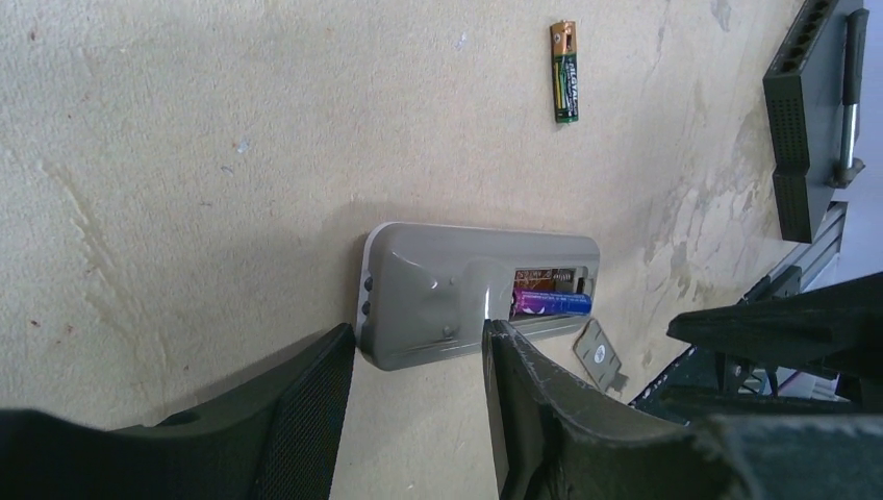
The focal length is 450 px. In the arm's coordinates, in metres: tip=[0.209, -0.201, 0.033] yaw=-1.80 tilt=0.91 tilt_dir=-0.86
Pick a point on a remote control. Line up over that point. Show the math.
Remote control: at (448, 288)
Going straight down, the gripper lands at: (419, 325)
Error right in the picture ≈ 0.010 m
Error up in the picture ≈ 0.013 m
Picture right, in the arm's axes = (cos(yaw), sin(yaw)) = (cos(-1.80), sin(-1.80)) = (-0.227, -0.974)
Picture up, in the arm's axes = (-sin(yaw), cos(yaw)) = (0.974, -0.227)
Move = error right * picture right + error up * picture up = 0.010 * (-0.227, -0.974) + 0.013 * (0.974, -0.227) = (0.010, -0.013) m
New position = tip + move = (0.209, -0.201) + (0.010, -0.013) = (0.219, -0.214) m
Length of the move = sqrt(0.010^2 + (-0.013)^2) = 0.016 m
Lined up already (within 0.02 m)? 0.016 < 0.02, so yes
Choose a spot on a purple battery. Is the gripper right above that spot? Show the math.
Purple battery: at (552, 303)
Going straight down, the gripper lands at: (419, 325)
Error right in the picture ≈ 0.067 m
Error up in the picture ≈ -0.003 m
Picture right, in the arm's axes = (cos(yaw), sin(yaw)) = (cos(-1.80), sin(-1.80)) = (-0.227, -0.974)
Picture up, in the arm's axes = (-sin(yaw), cos(yaw)) = (0.974, -0.227)
Move = error right * picture right + error up * picture up = 0.067 * (-0.227, -0.974) + (-0.003) * (0.974, -0.227) = (-0.018, -0.065) m
New position = tip + move = (0.209, -0.201) + (-0.018, -0.065) = (0.191, -0.266) m
Length of the move = sqrt((-0.018)^2 + (-0.065)^2) = 0.067 m
Lined up (within 0.02 m)? 0.067 >= 0.02, so no
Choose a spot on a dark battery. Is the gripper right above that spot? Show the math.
Dark battery: at (564, 72)
Going straight down, the gripper lands at: (419, 325)
Error right in the picture ≈ 0.086 m
Error up in the picture ≈ 0.097 m
Picture right, in the arm's axes = (cos(yaw), sin(yaw)) = (cos(-1.80), sin(-1.80)) = (-0.227, -0.974)
Picture up, in the arm's axes = (-sin(yaw), cos(yaw)) = (0.974, -0.227)
Move = error right * picture right + error up * picture up = 0.086 * (-0.227, -0.974) + 0.097 * (0.974, -0.227) = (0.075, -0.106) m
New position = tip + move = (0.209, -0.201) + (0.075, -0.106) = (0.284, -0.307) m
Length of the move = sqrt(0.075^2 + (-0.106)^2) = 0.130 m
Lined up (within 0.02 m)? 0.130 >= 0.02, so no
